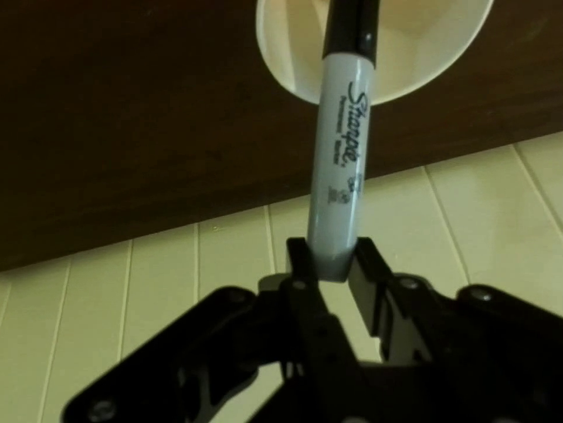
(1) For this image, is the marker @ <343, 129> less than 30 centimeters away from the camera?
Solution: Yes.
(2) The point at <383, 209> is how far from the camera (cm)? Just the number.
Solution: 42.6
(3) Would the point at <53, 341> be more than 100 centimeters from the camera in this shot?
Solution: No.
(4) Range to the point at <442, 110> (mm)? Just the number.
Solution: 369
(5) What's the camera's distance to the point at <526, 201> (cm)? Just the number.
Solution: 38.9
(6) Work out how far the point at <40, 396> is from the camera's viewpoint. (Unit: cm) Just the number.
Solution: 41.1
